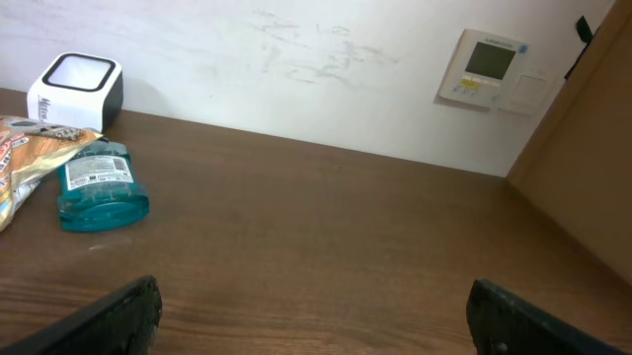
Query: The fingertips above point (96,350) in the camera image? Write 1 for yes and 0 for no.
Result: 1
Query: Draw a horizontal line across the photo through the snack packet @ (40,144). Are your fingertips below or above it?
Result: below
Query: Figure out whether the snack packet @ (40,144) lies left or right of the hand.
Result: left
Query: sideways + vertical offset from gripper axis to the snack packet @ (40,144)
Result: left 27.1 cm, then down 3.1 cm
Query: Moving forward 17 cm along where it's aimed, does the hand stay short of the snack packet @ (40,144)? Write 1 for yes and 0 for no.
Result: 1
